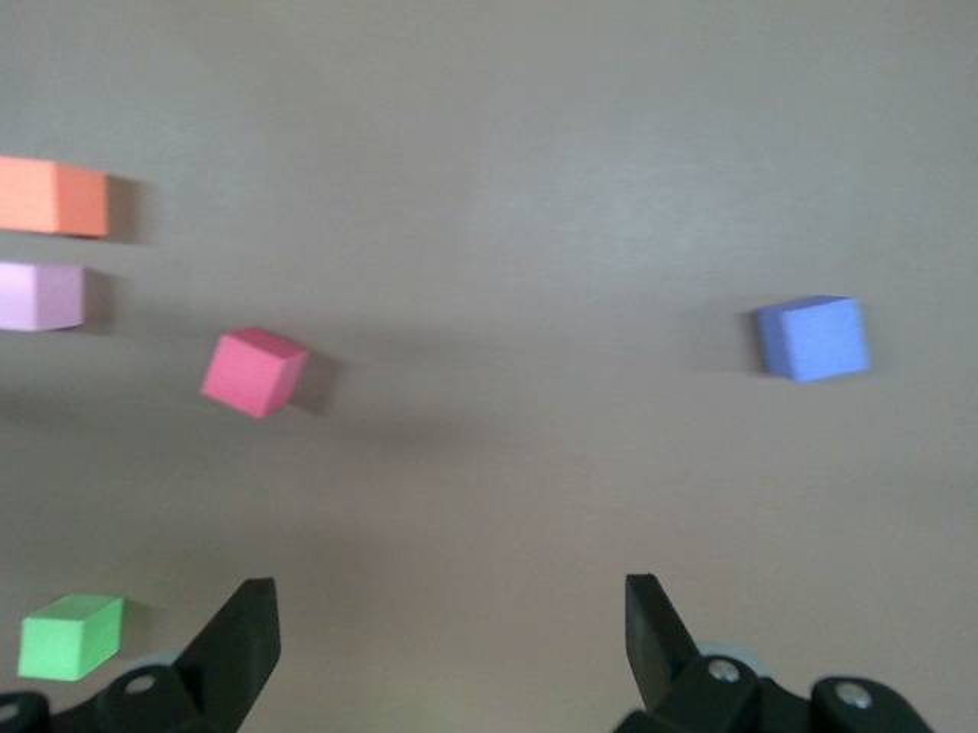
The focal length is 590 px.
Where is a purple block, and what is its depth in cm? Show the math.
Location: (42, 297)
Opposite edges: (42, 263), (42, 330)
Size in pixels = 330 - 263 = 67 px
Physical size: about 6.0 cm
Depth = focal length * physical size / size in pixels = 590 * 6.0 / 67 = 52.8 cm
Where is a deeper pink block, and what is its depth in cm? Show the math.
Location: (255, 365)
Opposite edges: (214, 355), (294, 386)
Size in pixels = sqrt((294 - 214)^2 + (386 - 355)^2) = 86 px
Physical size: about 7.5 cm
Depth = focal length * physical size / size in pixels = 590 * 7.5 / 86 = 51.5 cm
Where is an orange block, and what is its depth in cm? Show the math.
Location: (49, 197)
Opposite edges: (50, 233), (57, 161)
Size in pixels = sqrt((57 - 50)^2 + (233 - 161)^2) = 72 px
Physical size: about 6.1 cm
Depth = focal length * physical size / size in pixels = 590 * 6.1 / 72 = 50.0 cm
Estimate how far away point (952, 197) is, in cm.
51.6
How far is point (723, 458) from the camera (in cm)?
57.0
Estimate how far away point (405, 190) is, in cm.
54.5
